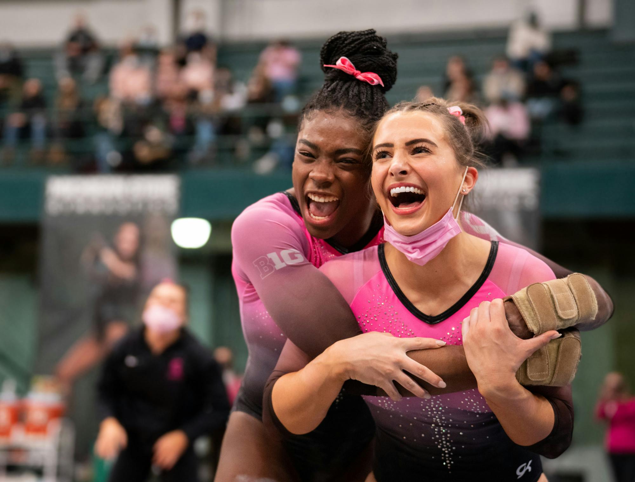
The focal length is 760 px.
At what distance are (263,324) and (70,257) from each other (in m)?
8.17

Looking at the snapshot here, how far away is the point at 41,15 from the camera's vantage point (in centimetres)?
1728

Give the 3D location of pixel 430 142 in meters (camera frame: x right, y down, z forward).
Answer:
(0.36, -0.31, 2.43)

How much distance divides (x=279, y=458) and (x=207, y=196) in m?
8.99

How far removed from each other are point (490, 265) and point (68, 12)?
663 inches

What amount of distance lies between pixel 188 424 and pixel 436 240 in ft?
11.2

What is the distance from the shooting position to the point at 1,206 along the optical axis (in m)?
12.5

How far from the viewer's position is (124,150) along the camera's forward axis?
39.7 ft

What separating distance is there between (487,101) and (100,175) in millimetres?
5793

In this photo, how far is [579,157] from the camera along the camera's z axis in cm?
1191

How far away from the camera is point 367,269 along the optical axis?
102 inches

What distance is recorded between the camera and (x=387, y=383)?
2248 millimetres

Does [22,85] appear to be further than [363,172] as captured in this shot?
Yes

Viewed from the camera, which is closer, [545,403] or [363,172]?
[545,403]

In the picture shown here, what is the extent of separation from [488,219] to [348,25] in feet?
25.6

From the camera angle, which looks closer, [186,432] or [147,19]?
[186,432]

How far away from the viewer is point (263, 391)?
294 centimetres

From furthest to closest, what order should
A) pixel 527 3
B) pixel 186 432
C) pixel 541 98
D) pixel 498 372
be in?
1. pixel 527 3
2. pixel 541 98
3. pixel 186 432
4. pixel 498 372

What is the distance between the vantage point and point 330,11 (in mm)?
15781

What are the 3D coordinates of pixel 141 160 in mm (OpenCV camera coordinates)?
(-2726, -1243, 11828)

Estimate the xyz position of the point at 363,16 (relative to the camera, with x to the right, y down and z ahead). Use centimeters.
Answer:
(94, -459, 1557)

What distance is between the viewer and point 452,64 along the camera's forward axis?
1123cm

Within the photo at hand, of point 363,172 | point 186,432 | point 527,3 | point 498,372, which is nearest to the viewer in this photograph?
point 498,372
